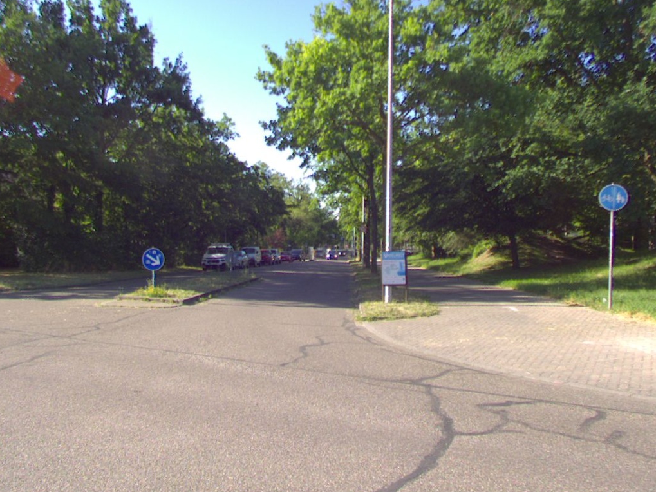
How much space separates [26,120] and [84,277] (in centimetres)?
766

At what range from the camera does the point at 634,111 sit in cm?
2030

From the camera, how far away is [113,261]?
31.7 metres

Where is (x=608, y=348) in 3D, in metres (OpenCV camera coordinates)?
(4.27, 1.52, 10.28)

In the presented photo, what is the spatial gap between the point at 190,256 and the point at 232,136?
30.6 ft

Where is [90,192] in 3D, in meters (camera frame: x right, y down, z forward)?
(-10.96, -2.41, 28.79)

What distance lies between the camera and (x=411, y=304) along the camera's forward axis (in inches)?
678

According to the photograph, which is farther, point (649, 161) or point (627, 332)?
point (649, 161)

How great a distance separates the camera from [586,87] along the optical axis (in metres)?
28.3

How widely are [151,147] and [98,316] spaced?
2624cm

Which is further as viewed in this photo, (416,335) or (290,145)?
(290,145)

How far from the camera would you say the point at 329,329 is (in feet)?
43.2

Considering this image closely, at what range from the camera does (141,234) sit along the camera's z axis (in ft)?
140

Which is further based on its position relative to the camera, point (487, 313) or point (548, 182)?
point (548, 182)

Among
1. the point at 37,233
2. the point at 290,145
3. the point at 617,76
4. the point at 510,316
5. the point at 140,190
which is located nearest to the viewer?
the point at 510,316

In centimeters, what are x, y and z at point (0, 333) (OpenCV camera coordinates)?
(-563, 146, 1065)

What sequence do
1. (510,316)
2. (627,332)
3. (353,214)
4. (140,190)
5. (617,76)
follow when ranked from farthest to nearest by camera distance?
(353,214) → (140,190) → (617,76) → (510,316) → (627,332)

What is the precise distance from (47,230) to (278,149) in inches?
456

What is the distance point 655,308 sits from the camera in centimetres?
1383

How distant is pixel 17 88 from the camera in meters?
23.0

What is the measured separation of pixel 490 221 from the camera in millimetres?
33167

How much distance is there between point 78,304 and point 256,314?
15.9 feet

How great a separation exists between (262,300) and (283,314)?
168 inches
